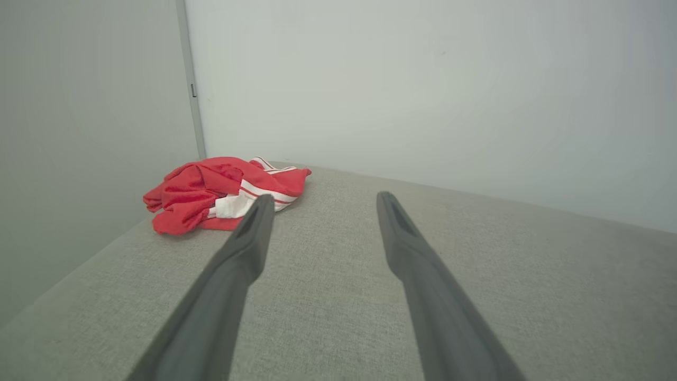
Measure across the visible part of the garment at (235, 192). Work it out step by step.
Real size ≈ 27.0 cm
Edges: (143, 202), (304, 185)
Size in pixels = √((304 − 143)² + (202 − 185)²) = 162 px
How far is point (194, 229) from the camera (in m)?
0.33
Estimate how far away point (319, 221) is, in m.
0.36
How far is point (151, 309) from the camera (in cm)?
23.5
